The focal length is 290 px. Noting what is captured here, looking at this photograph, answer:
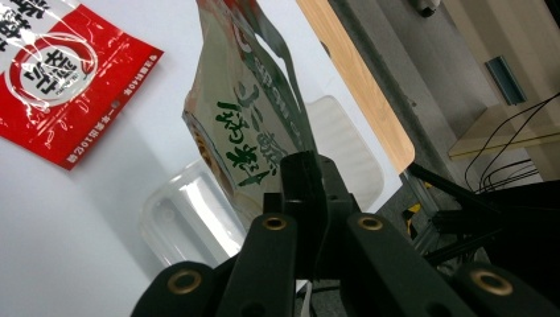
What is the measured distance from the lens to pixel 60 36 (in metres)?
0.291

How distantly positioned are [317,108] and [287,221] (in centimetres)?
28.1

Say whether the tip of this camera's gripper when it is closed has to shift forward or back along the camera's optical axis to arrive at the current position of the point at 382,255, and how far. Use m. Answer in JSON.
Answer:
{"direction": "back", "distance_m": 0.054}

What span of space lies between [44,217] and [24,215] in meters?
0.014

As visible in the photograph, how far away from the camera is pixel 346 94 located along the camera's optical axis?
45.1 cm

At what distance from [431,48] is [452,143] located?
0.557 m

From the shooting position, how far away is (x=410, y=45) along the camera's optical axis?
5.053 ft

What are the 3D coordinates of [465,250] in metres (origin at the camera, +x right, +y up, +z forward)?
(0.743, -0.368, 1.135)

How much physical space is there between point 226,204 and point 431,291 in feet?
0.971

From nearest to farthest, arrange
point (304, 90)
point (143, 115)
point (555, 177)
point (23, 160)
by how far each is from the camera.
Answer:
point (23, 160) → point (143, 115) → point (304, 90) → point (555, 177)

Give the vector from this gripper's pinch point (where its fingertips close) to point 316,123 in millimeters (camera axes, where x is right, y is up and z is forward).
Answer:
(37, 49, 242)

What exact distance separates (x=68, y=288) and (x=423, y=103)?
1.604 meters

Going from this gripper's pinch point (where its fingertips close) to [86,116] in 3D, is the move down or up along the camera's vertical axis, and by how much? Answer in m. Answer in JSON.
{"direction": "up", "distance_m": 0.048}

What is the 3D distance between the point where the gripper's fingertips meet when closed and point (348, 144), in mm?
243

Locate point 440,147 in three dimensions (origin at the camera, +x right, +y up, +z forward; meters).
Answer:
(0.835, 0.056, 1.481)

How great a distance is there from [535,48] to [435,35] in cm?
70.2

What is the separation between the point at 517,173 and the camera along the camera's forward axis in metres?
1.379

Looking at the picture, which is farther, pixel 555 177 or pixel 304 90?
pixel 555 177

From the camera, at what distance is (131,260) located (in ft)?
0.922

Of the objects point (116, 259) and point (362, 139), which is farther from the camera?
point (362, 139)

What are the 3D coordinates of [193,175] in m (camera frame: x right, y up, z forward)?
(-0.096, -0.019, 0.322)

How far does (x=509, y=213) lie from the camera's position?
3.468ft

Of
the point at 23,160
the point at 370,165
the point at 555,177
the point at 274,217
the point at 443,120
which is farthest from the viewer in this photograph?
the point at 443,120

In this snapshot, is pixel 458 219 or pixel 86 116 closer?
pixel 86 116

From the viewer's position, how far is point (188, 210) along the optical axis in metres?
0.313

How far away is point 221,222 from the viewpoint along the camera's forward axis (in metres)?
0.325

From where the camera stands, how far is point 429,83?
5.080 feet
